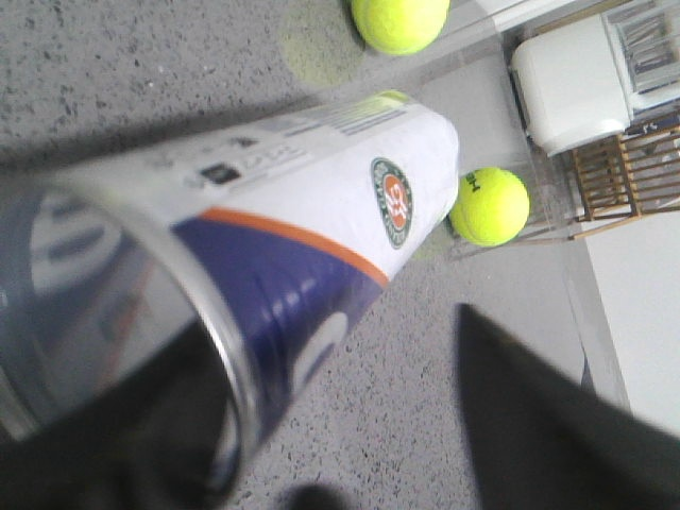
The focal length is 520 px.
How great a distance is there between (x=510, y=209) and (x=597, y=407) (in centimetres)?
35.5

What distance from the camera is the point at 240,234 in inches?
4.17

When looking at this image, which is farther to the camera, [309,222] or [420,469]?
[420,469]

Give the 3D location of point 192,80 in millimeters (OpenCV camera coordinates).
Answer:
(-58, -59, 204)

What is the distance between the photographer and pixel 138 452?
0.251 feet

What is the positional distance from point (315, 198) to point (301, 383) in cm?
4.5

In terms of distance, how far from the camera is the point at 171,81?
194 mm

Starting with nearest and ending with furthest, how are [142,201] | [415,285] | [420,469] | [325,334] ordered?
[142,201] → [325,334] → [420,469] → [415,285]

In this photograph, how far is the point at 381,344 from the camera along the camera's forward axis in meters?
0.290

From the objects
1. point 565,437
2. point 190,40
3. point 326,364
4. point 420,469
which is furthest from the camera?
point 420,469

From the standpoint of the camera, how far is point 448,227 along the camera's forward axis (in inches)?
17.30

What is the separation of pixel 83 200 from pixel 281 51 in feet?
0.605

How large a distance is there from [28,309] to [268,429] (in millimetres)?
60

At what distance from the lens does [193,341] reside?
96 mm

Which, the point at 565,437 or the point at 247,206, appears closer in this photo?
the point at 565,437

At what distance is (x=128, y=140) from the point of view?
17.1 cm

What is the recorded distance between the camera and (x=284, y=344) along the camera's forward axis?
106 millimetres

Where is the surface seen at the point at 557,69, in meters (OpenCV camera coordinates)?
(0.367, -0.274, 0.890)

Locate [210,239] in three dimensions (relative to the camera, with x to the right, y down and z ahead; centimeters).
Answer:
(-2.5, 0.2, 10.1)

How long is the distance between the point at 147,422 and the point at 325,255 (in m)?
0.056

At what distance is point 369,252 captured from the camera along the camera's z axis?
144 mm

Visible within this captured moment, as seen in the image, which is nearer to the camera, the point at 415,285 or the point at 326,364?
the point at 326,364

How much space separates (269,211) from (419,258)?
0.262 meters
